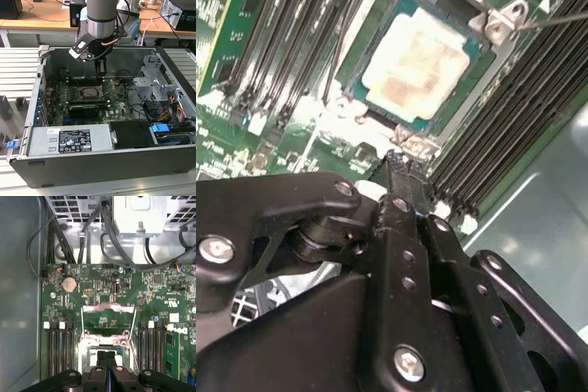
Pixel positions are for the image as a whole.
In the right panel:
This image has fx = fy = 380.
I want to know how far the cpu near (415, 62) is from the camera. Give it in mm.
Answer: 184
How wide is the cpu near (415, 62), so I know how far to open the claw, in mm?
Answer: 43
